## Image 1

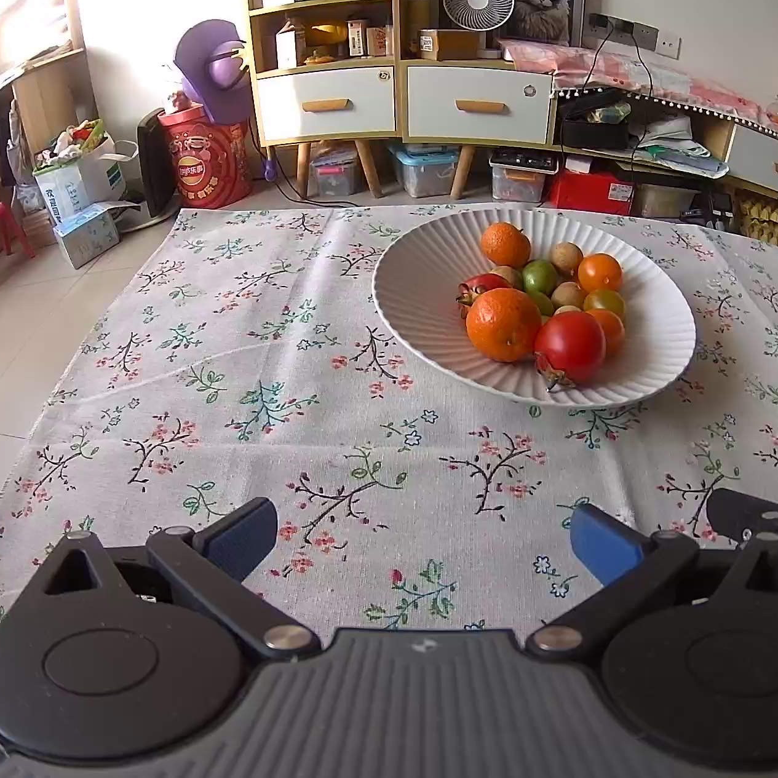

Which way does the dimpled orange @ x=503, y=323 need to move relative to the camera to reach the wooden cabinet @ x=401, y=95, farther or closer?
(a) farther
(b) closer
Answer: (a) farther
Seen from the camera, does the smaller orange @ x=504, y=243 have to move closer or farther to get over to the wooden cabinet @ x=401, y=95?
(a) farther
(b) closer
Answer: (a) farther
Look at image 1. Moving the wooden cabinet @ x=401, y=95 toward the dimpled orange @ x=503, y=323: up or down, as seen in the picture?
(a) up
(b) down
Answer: (b) down
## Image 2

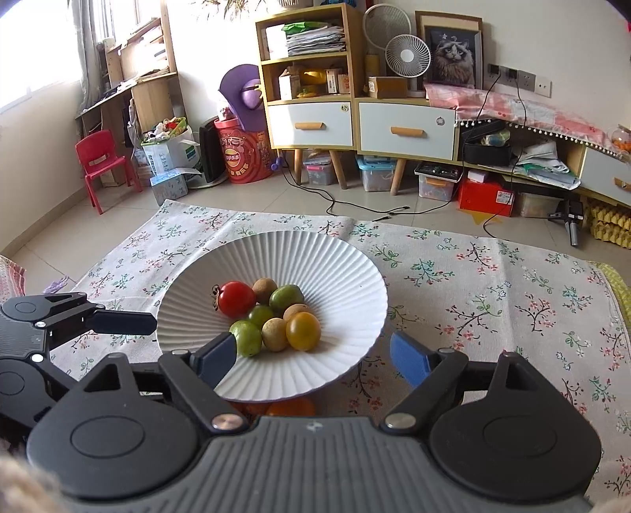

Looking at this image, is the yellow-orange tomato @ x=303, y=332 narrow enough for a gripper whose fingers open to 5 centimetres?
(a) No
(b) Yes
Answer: (b) Yes
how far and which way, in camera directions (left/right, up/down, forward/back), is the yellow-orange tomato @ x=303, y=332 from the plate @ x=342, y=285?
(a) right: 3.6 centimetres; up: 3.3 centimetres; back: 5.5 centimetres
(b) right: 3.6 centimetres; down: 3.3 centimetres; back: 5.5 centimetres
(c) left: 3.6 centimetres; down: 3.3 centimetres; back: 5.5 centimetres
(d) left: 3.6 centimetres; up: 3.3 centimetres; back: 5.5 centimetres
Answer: (c) left: 3.6 centimetres; down: 3.3 centimetres; back: 5.5 centimetres
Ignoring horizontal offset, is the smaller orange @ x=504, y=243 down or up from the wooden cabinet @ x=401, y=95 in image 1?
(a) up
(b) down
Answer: (b) down
